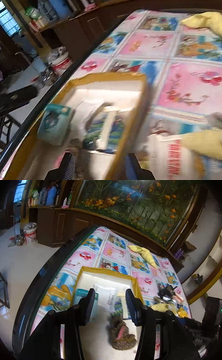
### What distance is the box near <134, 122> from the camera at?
About 0.203 metres

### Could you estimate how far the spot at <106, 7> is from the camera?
About 1.325 metres

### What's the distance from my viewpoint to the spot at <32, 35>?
About 1.998 metres

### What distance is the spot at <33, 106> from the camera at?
About 1.918 metres

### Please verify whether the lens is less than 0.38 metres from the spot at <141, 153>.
Yep

